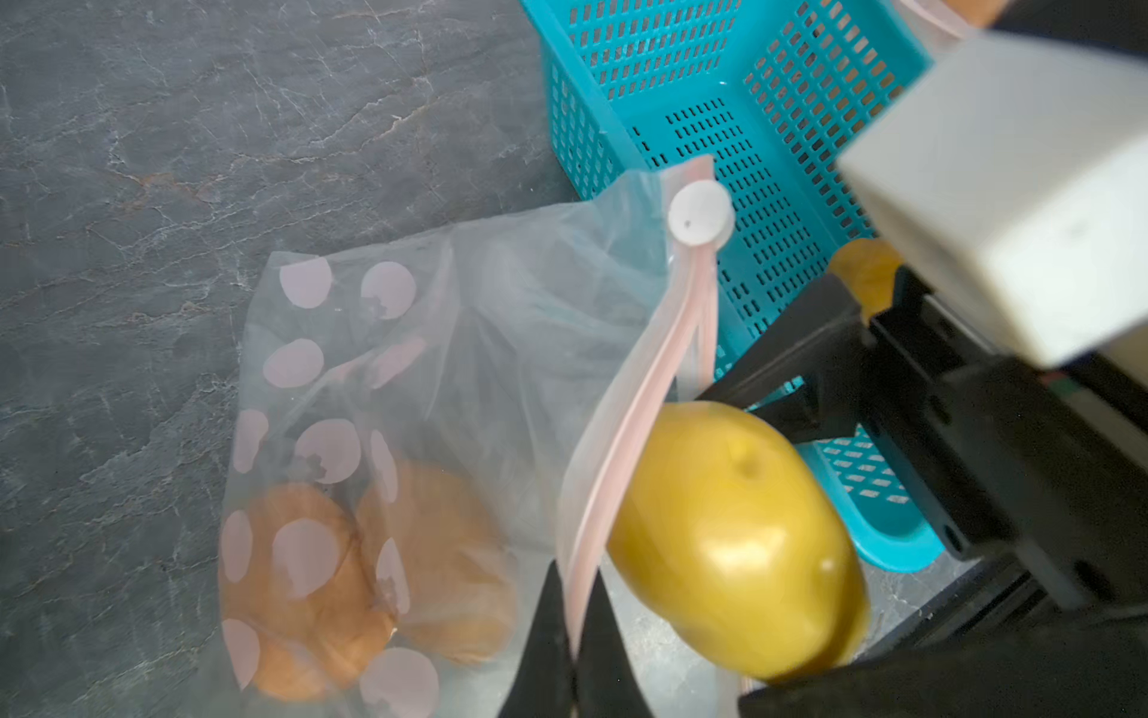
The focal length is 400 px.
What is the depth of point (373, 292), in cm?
24.4
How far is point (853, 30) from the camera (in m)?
0.292
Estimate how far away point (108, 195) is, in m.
0.233
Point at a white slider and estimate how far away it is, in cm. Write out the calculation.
Position in the image: (698, 215)
Endpoints: (696, 247), (707, 179)
Size in the image = √((707 − 696)² + (247 − 179)²) = 69 px
Physical size ≈ 1.8 cm
Depth = focal length × physical size ÷ size in the image = 400 × 1.8 ÷ 69 = 10.4 cm
